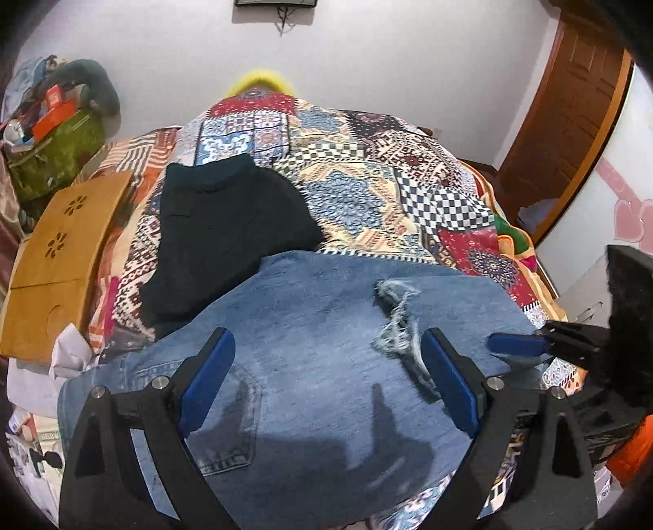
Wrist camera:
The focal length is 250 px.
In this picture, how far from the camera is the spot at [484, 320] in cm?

It's about 23.4 cm away.

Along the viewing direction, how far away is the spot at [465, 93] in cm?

Somewhere near 130.5 cm.

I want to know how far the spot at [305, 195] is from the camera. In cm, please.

Depth: 36.9 cm.

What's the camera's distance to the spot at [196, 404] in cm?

It's roughly 6.8 cm from the lens.

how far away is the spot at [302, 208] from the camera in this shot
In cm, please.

Depth: 30.0 cm.

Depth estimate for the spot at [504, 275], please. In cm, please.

The spot at [504, 275] sits about 38.7 cm away.

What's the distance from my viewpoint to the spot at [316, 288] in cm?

Roughly 23.2 cm.

